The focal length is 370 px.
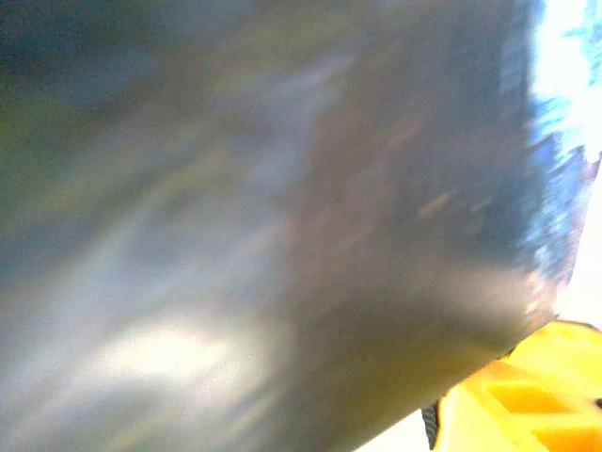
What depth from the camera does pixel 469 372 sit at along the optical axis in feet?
0.230

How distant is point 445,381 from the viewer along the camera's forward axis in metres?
0.069

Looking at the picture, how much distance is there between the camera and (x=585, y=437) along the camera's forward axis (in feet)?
0.189

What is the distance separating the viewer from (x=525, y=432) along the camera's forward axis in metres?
0.055

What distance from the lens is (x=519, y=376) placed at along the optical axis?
0.071m
